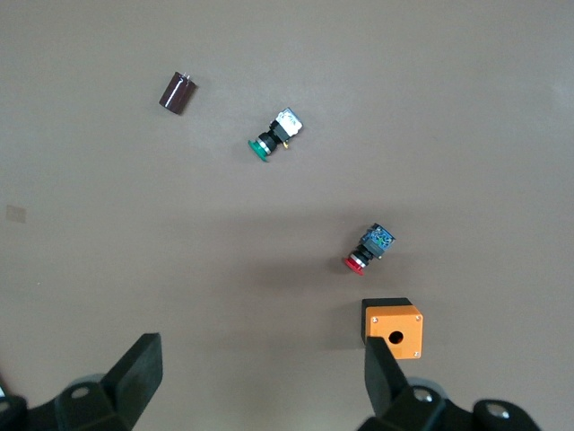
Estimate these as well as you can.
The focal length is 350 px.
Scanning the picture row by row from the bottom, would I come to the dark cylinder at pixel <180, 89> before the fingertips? No
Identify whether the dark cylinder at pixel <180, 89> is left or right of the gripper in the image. left
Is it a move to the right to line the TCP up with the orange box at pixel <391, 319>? Yes
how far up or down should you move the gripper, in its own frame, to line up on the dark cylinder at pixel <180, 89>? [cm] up 20.0
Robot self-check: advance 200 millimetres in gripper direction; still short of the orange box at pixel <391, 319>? Yes
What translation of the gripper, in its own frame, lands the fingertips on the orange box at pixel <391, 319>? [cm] right 16.4 / down 12.9 / forward 33.0
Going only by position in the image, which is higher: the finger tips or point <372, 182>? Point <372, 182>
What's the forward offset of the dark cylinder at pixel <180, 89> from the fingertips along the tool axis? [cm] 34.7
